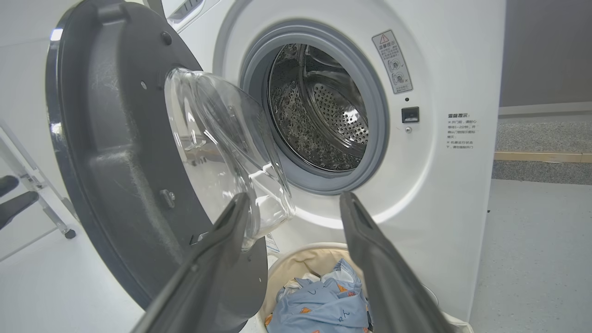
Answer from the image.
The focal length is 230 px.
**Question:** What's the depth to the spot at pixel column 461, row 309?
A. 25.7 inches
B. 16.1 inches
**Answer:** B. 16.1 inches

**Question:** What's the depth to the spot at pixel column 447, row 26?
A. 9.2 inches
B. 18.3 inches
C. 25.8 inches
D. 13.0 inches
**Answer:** A. 9.2 inches

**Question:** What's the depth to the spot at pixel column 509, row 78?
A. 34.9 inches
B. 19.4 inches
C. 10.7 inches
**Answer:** A. 34.9 inches

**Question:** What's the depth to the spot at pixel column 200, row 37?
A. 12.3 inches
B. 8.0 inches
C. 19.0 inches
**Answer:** C. 19.0 inches

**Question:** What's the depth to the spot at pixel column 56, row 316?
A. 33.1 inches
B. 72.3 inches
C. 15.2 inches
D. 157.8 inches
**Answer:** A. 33.1 inches

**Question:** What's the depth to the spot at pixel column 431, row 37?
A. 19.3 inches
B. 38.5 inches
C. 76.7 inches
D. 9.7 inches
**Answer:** D. 9.7 inches

